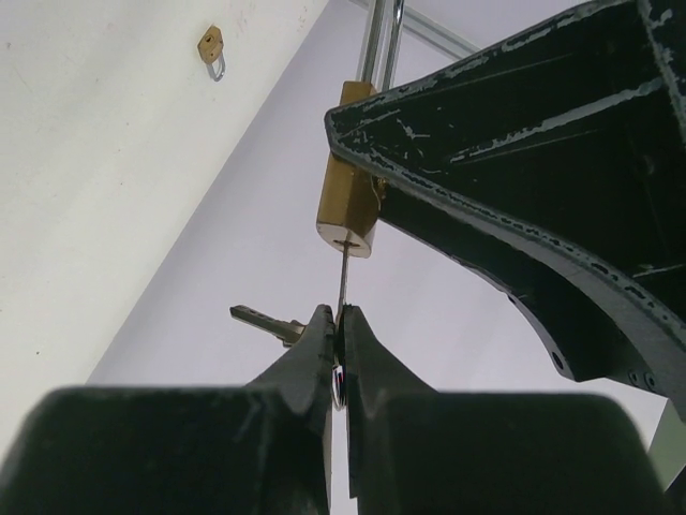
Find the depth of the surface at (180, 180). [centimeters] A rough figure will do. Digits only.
56

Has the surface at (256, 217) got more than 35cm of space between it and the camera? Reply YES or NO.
YES

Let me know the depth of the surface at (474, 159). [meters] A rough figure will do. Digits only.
0.11

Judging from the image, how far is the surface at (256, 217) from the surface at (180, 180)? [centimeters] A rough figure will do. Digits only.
17

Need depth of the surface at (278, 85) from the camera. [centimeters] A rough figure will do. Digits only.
74

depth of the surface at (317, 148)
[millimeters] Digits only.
745

